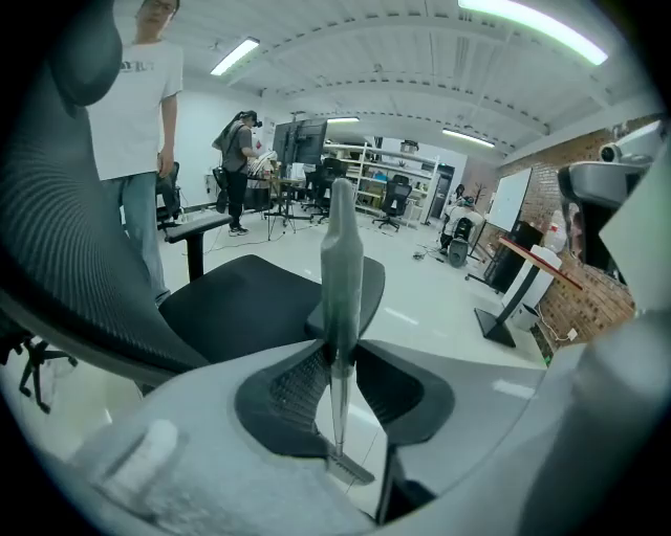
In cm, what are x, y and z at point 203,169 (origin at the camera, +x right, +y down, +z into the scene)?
(-263.7, -187.2, 226.4)

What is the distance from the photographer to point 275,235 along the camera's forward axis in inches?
78.95

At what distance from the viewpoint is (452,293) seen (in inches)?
57.52

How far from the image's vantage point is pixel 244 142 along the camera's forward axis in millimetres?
1244

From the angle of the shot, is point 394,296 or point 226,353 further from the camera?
point 394,296

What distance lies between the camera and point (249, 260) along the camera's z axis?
1.978 ft

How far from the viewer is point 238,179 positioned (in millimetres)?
1458

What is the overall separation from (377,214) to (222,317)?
4507mm

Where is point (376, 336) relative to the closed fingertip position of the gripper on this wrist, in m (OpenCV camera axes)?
(0.232, 0.396, 0.793)

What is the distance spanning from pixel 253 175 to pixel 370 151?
11.002 feet

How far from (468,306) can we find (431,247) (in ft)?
5.45

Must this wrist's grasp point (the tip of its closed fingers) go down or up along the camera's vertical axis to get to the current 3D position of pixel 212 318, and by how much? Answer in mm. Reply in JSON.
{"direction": "down", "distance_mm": 94}

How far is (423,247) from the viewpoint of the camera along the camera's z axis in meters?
2.62

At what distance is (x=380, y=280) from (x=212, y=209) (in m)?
3.74

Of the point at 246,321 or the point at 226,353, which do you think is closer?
the point at 226,353

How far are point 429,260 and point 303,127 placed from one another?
8.918ft

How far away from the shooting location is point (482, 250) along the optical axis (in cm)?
251.8

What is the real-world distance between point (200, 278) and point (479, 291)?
255.3 cm

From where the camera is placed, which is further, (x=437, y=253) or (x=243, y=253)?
(x=437, y=253)

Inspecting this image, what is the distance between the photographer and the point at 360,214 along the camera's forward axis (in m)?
4.11

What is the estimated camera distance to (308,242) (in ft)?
6.42

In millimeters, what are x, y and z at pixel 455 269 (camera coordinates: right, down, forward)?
(1750, 88, 2030)

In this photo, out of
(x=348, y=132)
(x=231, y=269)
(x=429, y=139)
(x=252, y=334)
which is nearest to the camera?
(x=252, y=334)

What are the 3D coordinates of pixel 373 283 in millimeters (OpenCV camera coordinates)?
(66, 36, 285)

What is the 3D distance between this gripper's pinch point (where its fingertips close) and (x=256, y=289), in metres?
0.45

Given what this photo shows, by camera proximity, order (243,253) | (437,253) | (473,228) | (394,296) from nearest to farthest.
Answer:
(394,296), (243,253), (473,228), (437,253)

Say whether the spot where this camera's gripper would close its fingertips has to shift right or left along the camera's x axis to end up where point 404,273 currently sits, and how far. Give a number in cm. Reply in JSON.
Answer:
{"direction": "right", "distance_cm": 72.5}
